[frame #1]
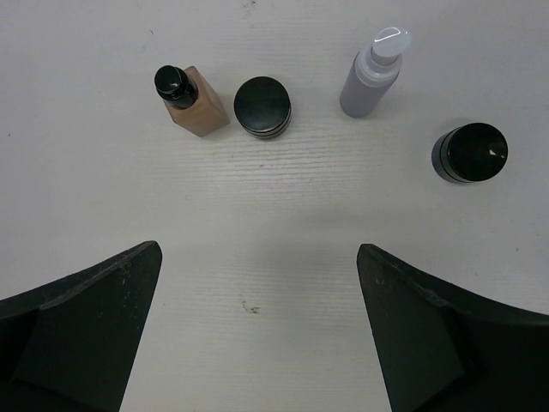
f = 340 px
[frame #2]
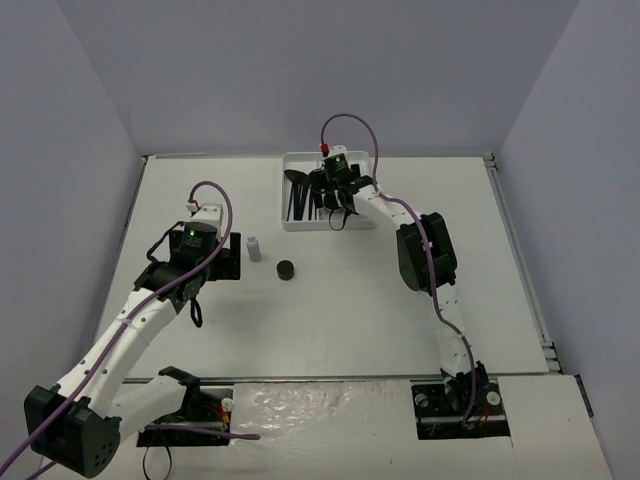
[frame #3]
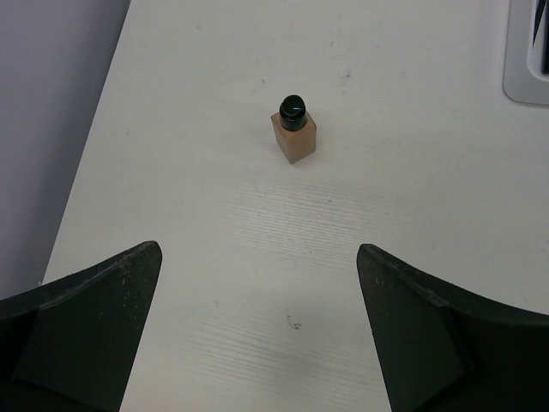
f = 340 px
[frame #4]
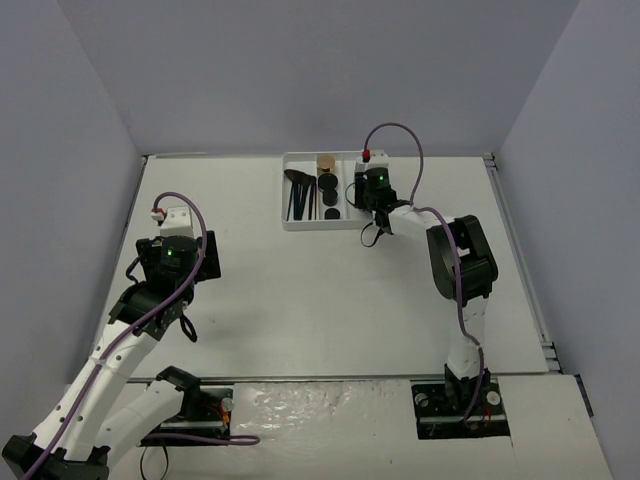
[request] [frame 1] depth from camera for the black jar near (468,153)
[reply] 25 centimeters.
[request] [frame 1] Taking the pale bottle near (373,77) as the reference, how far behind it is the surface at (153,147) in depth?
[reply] 10 centimeters.
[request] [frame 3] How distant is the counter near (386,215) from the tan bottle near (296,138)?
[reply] 12 centimeters.
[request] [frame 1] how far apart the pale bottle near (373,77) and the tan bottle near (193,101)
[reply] 12 centimeters.
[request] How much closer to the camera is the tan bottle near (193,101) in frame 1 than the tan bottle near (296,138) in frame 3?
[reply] 7 centimeters.
